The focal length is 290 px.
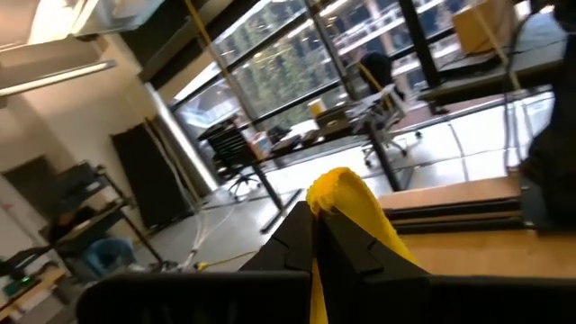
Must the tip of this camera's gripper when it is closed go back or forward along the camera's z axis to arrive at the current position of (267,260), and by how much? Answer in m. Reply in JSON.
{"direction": "back", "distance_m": 0.047}

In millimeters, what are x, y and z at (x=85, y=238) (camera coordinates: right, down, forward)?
(-1944, 699, 2726)

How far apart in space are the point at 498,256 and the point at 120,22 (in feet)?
15.859

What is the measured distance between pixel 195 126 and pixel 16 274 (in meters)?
3.165

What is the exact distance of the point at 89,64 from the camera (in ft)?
13.793

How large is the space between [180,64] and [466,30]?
4279mm

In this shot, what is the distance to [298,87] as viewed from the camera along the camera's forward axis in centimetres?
380.1

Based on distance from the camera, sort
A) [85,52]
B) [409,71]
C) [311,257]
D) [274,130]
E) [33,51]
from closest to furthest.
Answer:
[311,257], [274,130], [409,71], [33,51], [85,52]

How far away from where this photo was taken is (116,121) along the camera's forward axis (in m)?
4.709

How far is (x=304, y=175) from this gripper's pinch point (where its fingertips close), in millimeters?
3703

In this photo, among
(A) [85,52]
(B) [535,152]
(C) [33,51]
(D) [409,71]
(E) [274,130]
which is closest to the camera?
(B) [535,152]

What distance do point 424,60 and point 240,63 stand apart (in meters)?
3.386

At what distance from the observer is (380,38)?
302.4cm

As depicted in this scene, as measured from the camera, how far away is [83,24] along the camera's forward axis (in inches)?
145.97

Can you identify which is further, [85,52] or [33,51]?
[85,52]

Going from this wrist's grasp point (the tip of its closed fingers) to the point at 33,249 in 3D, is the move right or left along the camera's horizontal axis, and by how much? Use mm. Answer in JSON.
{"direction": "left", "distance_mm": 2290}

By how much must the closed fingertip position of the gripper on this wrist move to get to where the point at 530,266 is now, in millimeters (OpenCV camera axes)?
(362, 139, 337)

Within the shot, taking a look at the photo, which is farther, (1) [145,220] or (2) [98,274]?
(1) [145,220]

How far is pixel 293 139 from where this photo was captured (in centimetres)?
235.1

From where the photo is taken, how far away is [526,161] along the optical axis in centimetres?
45.9

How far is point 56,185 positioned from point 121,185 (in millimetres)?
2156

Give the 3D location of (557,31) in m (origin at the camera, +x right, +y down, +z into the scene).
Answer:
(0.755, -0.379, 0.817)

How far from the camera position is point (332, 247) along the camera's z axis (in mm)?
76

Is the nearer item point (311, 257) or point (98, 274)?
point (311, 257)

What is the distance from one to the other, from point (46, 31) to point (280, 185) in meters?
3.611

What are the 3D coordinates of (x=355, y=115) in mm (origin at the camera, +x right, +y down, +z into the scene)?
(453, -343, 2025)

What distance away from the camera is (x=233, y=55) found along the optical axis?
3.968 metres
